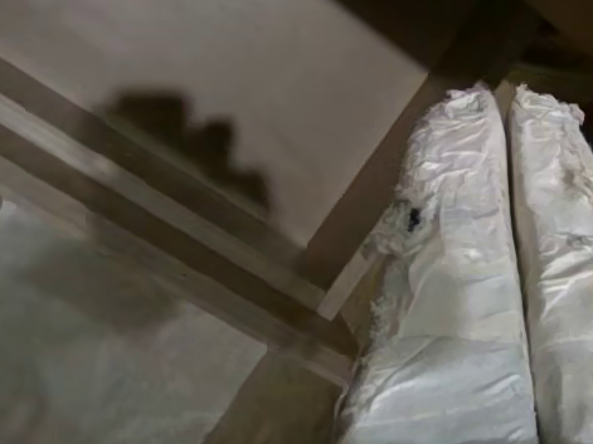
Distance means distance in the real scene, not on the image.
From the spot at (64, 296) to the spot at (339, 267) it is 43.7cm.
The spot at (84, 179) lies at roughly 55.0cm from the camera.
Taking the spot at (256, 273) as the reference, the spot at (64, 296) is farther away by 36.5cm.
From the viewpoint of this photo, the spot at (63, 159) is 55.5cm away.
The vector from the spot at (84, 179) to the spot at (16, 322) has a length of 44.4cm.
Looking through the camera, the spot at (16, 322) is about 94.1cm away.
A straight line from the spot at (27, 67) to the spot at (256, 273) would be 21.1cm long.
